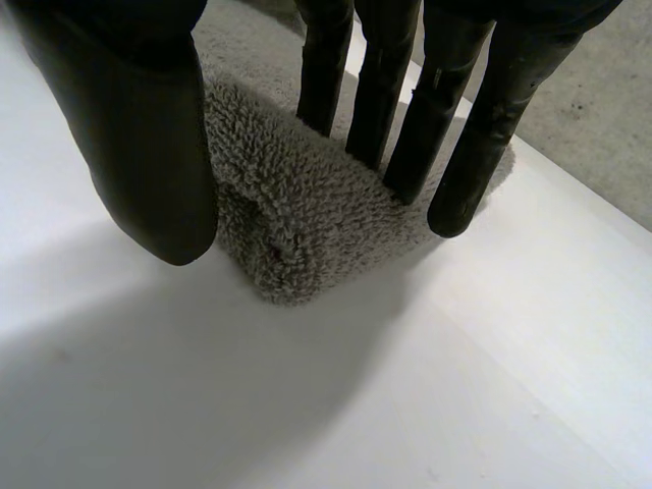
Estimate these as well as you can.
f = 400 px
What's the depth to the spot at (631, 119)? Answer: ~0.537 meters
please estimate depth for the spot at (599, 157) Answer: ~0.568 meters
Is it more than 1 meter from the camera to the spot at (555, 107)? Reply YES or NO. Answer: NO
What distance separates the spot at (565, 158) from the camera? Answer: ~0.591 meters
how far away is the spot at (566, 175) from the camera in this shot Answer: ~0.558 meters
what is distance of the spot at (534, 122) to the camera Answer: ~0.602 meters
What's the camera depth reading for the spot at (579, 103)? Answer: ~0.564 meters
